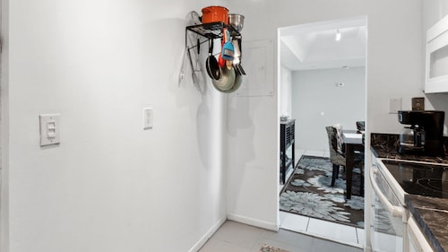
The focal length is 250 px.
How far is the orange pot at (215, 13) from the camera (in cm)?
193.3
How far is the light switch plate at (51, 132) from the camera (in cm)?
105.0
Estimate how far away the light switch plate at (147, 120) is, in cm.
159.5
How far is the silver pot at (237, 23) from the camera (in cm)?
209.0
